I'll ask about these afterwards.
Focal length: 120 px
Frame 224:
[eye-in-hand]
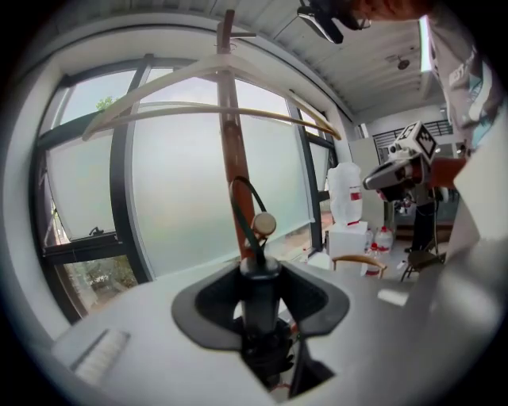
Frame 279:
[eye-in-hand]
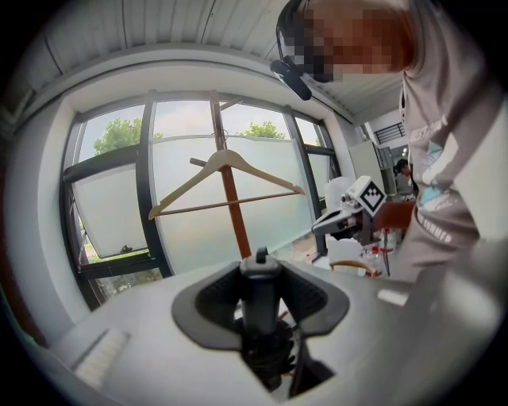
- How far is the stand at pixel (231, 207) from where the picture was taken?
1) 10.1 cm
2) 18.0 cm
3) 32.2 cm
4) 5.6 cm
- 3
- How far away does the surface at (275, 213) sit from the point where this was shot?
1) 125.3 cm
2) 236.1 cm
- 1
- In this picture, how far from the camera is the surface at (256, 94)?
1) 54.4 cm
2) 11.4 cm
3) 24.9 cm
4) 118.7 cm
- 4
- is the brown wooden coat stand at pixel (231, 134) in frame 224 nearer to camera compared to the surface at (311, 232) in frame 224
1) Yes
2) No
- 1
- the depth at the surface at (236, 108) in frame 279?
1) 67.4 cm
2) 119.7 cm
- 2
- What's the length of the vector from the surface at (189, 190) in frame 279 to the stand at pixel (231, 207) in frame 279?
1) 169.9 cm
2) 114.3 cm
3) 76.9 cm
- 3
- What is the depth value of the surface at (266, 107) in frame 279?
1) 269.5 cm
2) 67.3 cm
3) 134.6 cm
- 3
